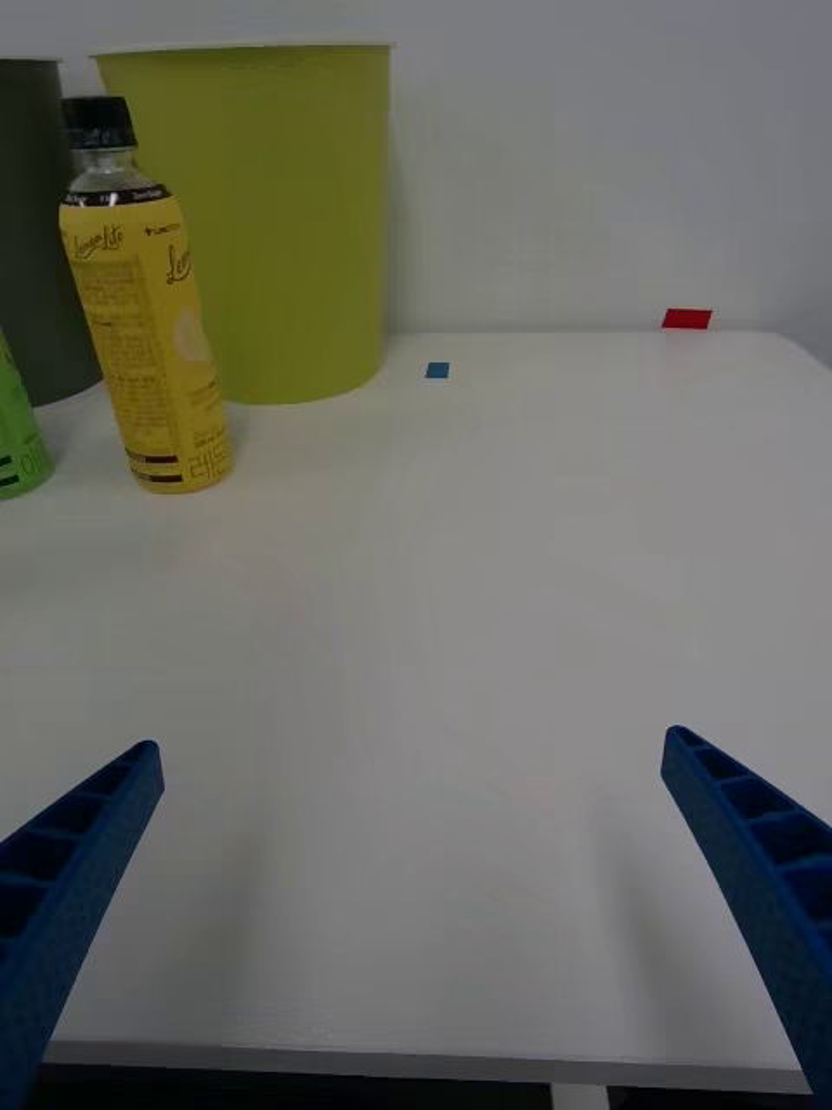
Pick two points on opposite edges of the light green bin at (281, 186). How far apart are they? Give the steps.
True size ~ 23.1 cm
Edge pixels: (243, 47), (243, 401)
Apparent size = 401 - 47 = 354 px
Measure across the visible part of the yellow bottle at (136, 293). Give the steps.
True size ~ 5.9 cm
Edge pixels: (84, 306), (192, 280)
Apparent size = sqrt((192 - 84)**2 + (306 - 280)**2) = 111 px
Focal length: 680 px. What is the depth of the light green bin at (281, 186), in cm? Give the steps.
Distance from the camera = focal length * true size / apparent size = 680 * 23.1 / 354 = 44.4 cm
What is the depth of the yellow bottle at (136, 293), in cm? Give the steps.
Distance from the camera = focal length * true size / apparent size = 680 * 5.9 / 111 = 36.1 cm
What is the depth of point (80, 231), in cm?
33.7
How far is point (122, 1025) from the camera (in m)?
0.19
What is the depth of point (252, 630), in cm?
32.1
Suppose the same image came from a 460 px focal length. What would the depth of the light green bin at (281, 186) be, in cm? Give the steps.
Distance from the camera = focal length * true size / apparent size = 460 * 23.1 / 354 = 30.0 cm
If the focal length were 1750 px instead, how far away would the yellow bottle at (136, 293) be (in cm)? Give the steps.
Distance from the camera = focal length * true size / apparent size = 1750 * 5.9 / 111 = 93.0 cm
